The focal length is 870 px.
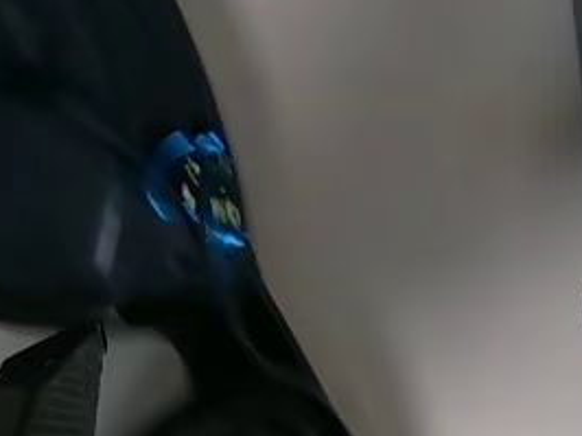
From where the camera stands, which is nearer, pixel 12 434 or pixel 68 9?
pixel 12 434

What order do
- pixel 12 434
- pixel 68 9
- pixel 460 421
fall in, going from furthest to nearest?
pixel 460 421, pixel 68 9, pixel 12 434

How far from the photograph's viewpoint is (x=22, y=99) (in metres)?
0.14

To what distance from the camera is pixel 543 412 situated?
0.561 feet

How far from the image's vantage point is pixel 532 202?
6.77 inches

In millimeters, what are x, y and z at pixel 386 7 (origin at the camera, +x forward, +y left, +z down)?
(167, -18, -39)

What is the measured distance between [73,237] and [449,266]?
0.236ft

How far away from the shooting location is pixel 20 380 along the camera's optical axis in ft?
0.35

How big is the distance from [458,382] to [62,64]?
0.09m

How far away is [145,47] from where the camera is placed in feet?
0.45

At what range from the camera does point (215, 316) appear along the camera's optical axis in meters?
0.14

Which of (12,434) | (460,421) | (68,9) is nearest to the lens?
(12,434)

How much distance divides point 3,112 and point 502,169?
0.09m

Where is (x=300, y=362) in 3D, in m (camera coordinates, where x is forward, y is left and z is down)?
(0.148, -0.002, 0.025)

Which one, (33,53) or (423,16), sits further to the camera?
(423,16)

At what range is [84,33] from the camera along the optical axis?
0.455 feet

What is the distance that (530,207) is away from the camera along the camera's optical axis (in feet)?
0.56

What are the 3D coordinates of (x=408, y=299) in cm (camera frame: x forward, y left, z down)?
(16.6, -2.3, 1.6)

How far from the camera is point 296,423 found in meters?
0.14

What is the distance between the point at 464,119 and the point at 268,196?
0.137ft

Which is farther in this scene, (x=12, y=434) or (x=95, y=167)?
(x=95, y=167)

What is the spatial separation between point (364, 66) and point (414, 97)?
1.1 cm
